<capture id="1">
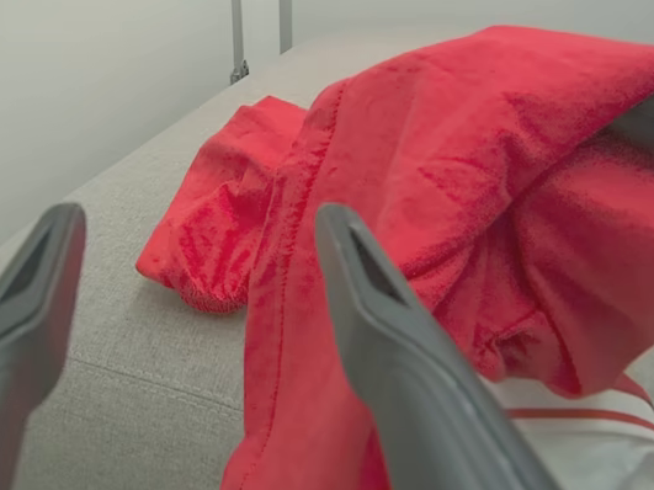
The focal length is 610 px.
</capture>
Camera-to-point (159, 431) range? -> 13.9 in
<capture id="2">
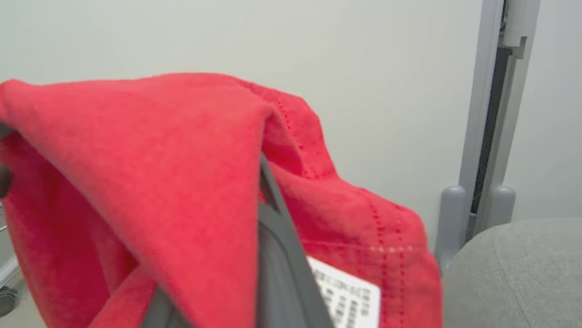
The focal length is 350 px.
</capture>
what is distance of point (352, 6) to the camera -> 21.7 in
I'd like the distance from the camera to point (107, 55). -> 23.9 in
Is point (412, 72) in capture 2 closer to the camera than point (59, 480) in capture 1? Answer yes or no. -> no
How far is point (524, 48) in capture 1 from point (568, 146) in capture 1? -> 1.2 in
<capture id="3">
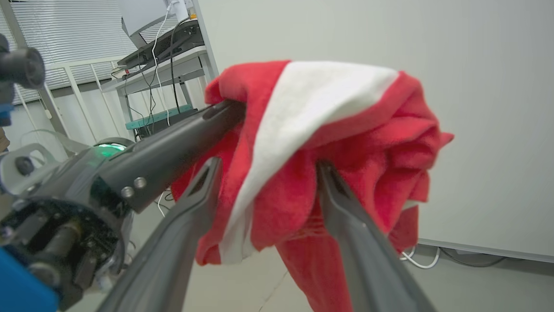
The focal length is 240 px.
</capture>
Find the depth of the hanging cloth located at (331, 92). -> 2.8 in
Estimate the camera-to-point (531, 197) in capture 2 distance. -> 27.2 in
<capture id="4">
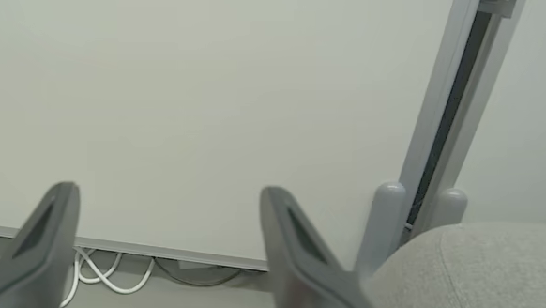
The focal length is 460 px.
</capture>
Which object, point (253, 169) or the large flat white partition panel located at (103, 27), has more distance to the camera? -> point (253, 169)
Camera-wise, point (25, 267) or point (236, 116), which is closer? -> point (25, 267)
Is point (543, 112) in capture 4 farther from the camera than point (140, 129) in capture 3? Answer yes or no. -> no
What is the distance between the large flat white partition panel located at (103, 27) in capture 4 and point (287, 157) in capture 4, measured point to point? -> 11.9 in
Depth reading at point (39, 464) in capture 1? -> 15.1 in
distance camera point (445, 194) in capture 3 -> 23.5 in
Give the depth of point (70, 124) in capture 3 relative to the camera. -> 92.8 in
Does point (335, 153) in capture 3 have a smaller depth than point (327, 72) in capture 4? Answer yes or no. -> yes
